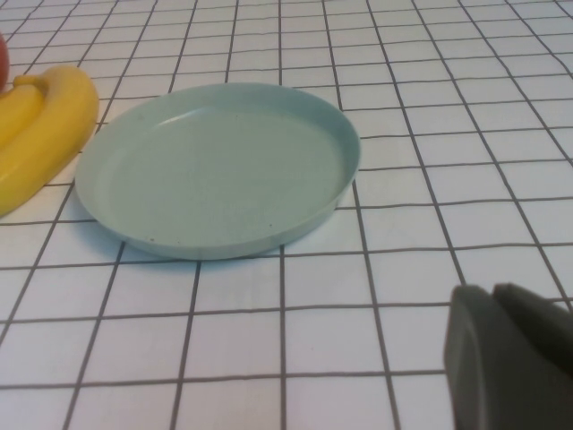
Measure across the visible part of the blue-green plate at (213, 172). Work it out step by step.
Actual size ≈ 19.3 cm
Edge pixels: (76, 182), (358, 161)
Size in the image = √((358 − 76)² + (182 − 161)²) = 283 px
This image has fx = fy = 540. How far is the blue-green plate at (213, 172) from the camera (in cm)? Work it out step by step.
Depth = focal length × actual size ÷ size in the image = 540 × 19.3 ÷ 283 = 36.8 cm
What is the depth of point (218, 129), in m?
0.44
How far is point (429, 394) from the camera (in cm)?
25.4
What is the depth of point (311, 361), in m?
0.27
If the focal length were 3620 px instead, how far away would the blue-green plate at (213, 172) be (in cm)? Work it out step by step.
Depth = focal length × actual size ÷ size in the image = 3620 × 19.3 ÷ 283 = 246.9 cm
